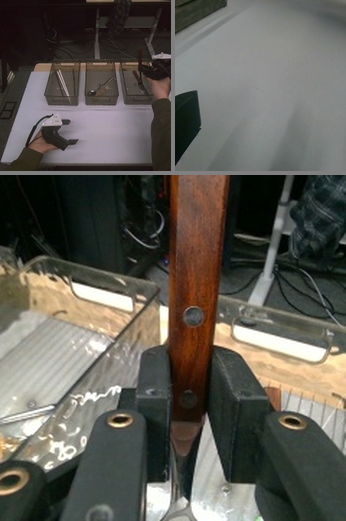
The actual distance between the spot at (x=66, y=422) and the wooden-handled fork near (x=198, y=283) is close to 17.1 centimetres.
The distance from the camera to the spot at (x=253, y=253) exceeds that to the wooden-handled fork near (x=198, y=283) by 173.3 centimetres.
The spot at (x=66, y=422) lies at roughly 21.6 centimetres from the camera.
The spot at (x=253, y=253) lies at a distance from the spot at (x=13, y=371) of about 171.5 centimetres.
The spot at (x=68, y=340) has a depth from the camera of 35.2 centimetres.
The spot at (x=251, y=233) lies at roughly 195.0 centimetres from the camera.
